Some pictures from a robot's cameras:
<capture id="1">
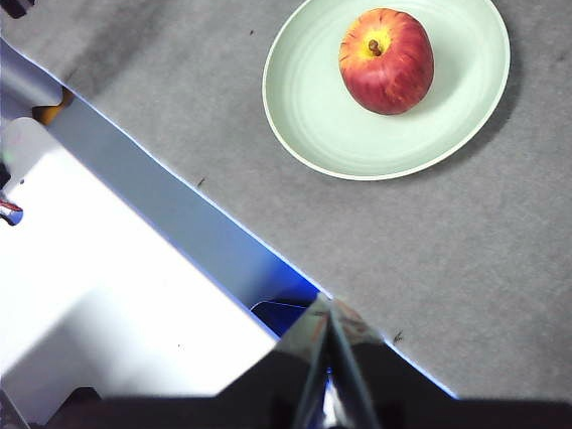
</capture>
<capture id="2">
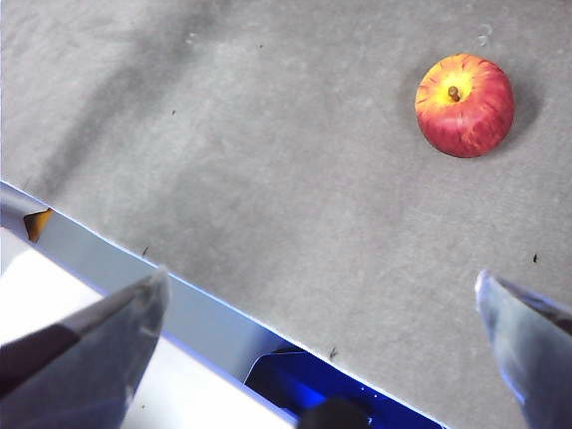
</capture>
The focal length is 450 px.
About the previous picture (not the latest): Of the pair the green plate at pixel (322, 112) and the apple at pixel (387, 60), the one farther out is the green plate.
